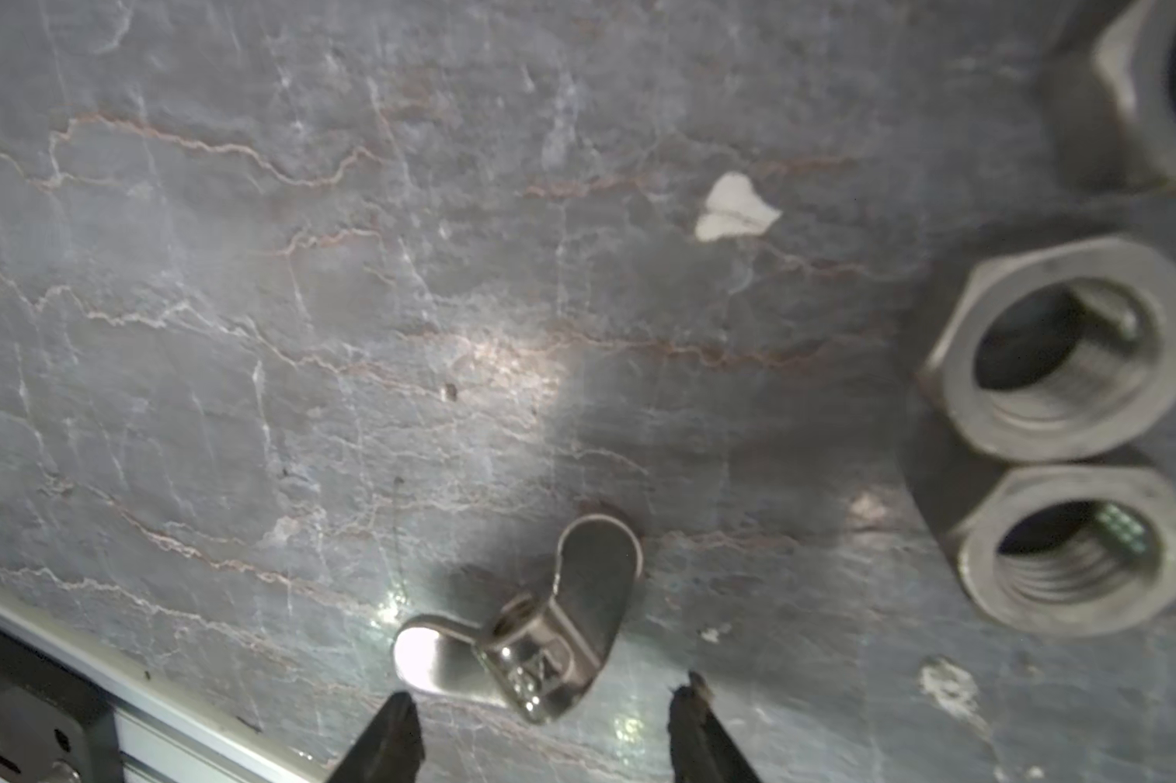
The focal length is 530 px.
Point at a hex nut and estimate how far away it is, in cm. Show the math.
Pixel: (1123, 374)
Opposite edges: (1040, 247), (1081, 459)
Size in the image = sqrt((1081 - 1040)^2 + (459 - 247)^2) = 216 px
True size ≈ 2.5 cm
Distance = focal length * true size / size in the image = 530 * 2.5 / 216 = 6.1 cm
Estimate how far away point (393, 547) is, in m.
0.117
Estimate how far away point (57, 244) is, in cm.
11.3
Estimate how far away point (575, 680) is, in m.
0.096
